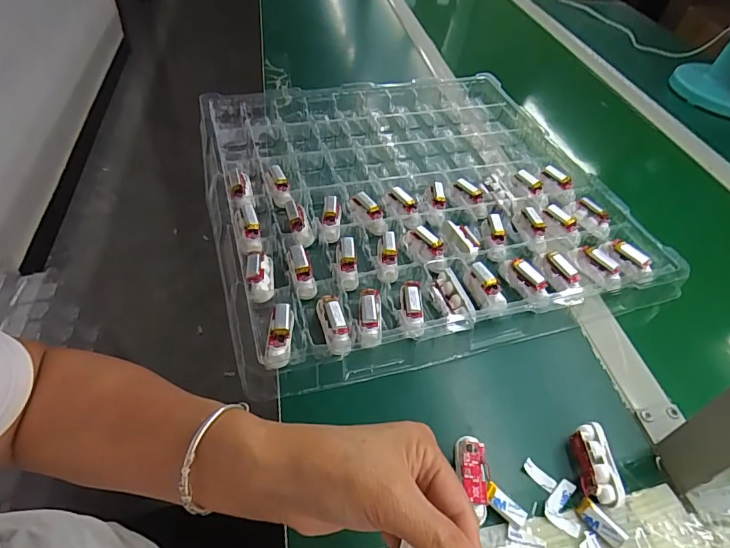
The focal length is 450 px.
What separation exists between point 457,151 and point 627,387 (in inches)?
14.68

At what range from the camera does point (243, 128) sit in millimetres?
620

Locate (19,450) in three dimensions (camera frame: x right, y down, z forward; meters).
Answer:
(-0.224, 0.115, 0.295)

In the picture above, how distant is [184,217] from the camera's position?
62.93 inches

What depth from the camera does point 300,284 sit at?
0.437m

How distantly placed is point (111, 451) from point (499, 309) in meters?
0.331

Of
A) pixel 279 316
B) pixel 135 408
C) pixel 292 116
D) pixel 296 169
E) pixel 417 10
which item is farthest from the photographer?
pixel 417 10

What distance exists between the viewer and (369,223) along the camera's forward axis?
510mm

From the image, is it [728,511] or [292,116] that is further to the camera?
[292,116]

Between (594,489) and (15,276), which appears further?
(15,276)

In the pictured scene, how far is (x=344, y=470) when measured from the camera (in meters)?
0.221

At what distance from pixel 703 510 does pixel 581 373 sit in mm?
129

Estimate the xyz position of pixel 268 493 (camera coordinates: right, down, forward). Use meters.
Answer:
(-0.050, 0.113, 0.235)

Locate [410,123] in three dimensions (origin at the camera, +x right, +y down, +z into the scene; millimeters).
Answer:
(67, -223, 671)

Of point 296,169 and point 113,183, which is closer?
point 296,169

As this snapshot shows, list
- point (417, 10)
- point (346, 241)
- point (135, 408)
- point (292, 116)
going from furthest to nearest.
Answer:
1. point (417, 10)
2. point (292, 116)
3. point (346, 241)
4. point (135, 408)

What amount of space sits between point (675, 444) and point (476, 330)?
17.5cm

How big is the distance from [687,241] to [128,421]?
1.187 metres

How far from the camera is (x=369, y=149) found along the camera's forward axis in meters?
0.604

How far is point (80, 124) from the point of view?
173.1cm

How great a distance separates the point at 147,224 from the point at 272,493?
5.009ft

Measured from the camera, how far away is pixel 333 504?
0.719 ft

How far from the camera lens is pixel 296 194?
0.532m
